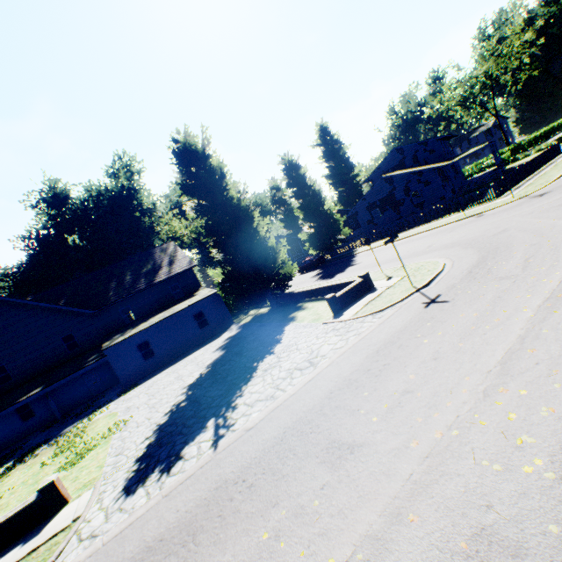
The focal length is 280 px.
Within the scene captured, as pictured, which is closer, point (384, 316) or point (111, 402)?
point (384, 316)

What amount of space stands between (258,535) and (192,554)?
1282mm

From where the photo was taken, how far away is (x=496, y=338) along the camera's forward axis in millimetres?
6297

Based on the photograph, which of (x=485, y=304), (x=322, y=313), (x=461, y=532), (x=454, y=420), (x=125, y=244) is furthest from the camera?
(x=125, y=244)

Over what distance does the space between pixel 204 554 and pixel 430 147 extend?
46.4m

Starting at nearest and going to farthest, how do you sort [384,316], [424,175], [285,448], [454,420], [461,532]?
[461,532] < [454,420] < [285,448] < [384,316] < [424,175]

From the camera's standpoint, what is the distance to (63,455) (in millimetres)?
13359

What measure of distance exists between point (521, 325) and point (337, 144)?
6327 cm

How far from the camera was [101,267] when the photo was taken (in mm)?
34688

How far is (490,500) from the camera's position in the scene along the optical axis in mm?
3475

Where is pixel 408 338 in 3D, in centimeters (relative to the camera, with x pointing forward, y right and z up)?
(815, 370, -167)

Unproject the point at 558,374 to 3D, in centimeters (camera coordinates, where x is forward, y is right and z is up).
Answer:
(469, 462, -156)

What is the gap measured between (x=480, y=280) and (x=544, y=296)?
8.79ft

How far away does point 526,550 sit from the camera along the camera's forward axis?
9.55 feet

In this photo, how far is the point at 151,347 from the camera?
23359 millimetres

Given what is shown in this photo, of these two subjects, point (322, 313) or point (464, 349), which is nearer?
point (464, 349)

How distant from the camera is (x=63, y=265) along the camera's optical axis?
1537 inches

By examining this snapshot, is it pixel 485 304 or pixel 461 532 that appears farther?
pixel 485 304

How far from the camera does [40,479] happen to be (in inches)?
461

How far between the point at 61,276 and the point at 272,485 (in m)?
42.3

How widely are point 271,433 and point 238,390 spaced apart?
12.7 ft

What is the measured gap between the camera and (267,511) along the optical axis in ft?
16.0

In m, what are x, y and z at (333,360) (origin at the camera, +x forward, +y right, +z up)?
(9.11, 1.69, -2.58)
